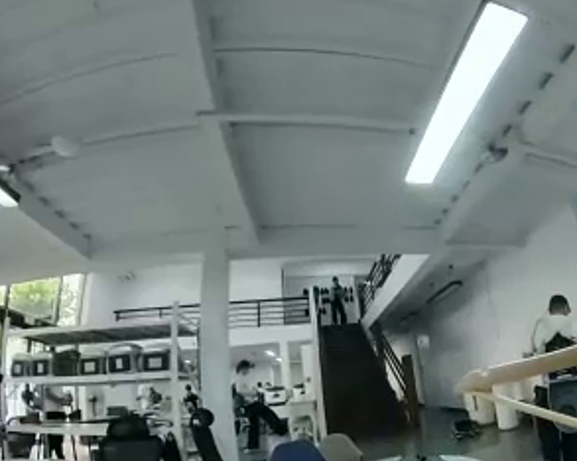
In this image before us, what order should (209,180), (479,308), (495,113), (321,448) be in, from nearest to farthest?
(495,113) < (321,448) < (209,180) < (479,308)

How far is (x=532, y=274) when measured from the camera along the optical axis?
2.74 metres

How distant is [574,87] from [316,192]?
6.960 feet

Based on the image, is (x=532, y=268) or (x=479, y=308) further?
(x=479, y=308)

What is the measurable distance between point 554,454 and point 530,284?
7.000 feet

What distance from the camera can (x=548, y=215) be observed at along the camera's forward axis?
2.58m

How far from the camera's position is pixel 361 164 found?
241.7cm

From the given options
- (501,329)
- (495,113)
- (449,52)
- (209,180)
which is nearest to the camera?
(449,52)

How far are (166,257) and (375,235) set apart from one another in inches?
87.62

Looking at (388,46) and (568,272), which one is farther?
(568,272)

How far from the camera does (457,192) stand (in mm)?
2582

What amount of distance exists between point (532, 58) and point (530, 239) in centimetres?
245.8

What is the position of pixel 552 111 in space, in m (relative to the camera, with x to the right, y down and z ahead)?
(1.526, -0.892, 1.405)

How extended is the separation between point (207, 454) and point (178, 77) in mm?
2446

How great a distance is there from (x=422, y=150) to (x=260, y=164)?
4.180 feet

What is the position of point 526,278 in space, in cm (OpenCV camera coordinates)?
(287.6, 46.0, 284.6)

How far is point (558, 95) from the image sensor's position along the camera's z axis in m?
1.34

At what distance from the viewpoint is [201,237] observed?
330.9 cm

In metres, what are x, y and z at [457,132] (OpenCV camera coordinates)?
(0.864, -0.586, 1.475)

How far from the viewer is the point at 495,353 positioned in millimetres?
3258

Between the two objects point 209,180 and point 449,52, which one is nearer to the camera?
point 449,52

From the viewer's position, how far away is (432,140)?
5.143 ft

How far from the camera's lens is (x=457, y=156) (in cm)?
218.4
